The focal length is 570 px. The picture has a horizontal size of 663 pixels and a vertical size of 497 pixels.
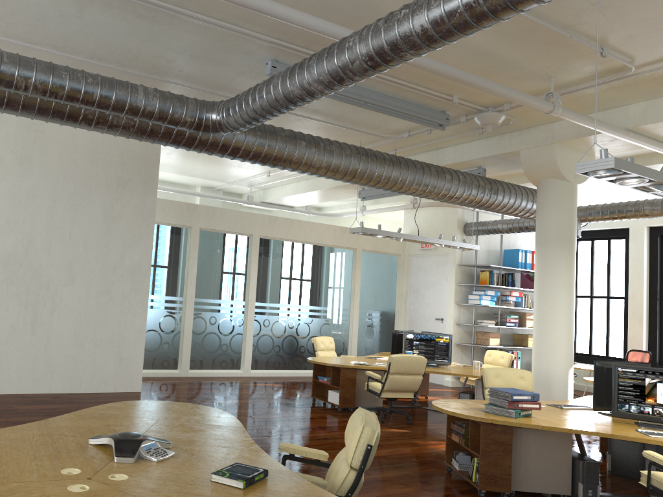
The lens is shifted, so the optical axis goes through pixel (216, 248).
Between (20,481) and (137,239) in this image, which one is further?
(137,239)

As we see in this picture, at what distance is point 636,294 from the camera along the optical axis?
43.1 ft

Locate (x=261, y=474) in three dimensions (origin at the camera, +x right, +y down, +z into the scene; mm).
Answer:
(233, 1168, 2965)

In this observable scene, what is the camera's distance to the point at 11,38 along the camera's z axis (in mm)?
6595

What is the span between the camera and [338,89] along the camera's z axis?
460cm

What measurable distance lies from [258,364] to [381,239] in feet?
14.9

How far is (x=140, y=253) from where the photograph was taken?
31.3 ft

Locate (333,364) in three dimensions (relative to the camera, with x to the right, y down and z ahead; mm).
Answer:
(1811, 1809, 8938)

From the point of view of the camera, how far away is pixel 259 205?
579 inches

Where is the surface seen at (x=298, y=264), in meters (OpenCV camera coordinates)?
(1.86, 0.36, 13.03)

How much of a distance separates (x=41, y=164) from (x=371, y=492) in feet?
21.3

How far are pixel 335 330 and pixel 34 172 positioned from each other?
792 centimetres

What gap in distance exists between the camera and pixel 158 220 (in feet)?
37.3

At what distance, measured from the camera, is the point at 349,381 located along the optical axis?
8.98 meters

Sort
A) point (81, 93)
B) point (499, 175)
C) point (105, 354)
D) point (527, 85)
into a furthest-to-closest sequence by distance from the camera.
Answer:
1. point (499, 175)
2. point (105, 354)
3. point (527, 85)
4. point (81, 93)

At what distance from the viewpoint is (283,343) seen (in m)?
12.8

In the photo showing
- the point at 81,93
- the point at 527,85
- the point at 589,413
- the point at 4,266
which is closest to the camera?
the point at 81,93

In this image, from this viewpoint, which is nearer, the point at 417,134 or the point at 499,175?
the point at 417,134

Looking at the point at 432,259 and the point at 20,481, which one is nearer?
the point at 20,481

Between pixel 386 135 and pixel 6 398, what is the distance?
23.1 feet

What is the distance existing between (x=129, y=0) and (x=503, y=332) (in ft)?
40.2

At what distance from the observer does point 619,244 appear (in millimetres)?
18565

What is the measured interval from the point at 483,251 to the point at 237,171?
20.3ft
